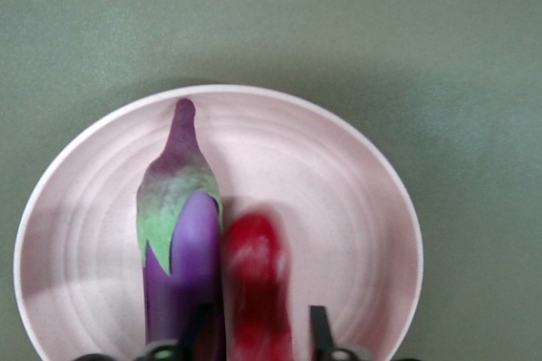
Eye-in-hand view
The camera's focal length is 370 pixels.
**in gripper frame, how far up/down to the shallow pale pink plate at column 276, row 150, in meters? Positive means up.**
0.085

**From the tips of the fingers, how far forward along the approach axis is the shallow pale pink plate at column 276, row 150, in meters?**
0.027

